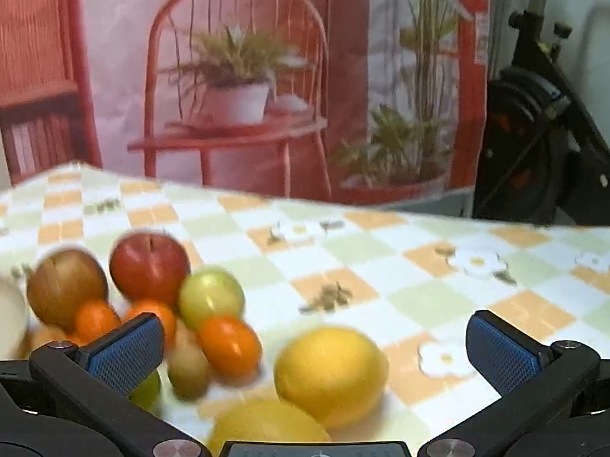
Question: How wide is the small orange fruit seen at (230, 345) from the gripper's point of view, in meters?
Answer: About 0.036 meters.

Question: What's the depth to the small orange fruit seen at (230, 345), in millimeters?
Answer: About 284 millimeters.

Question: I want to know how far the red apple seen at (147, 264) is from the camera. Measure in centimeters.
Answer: About 33.1 centimeters.

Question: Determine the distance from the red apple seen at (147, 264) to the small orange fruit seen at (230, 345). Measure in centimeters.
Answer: About 9.7 centimeters.

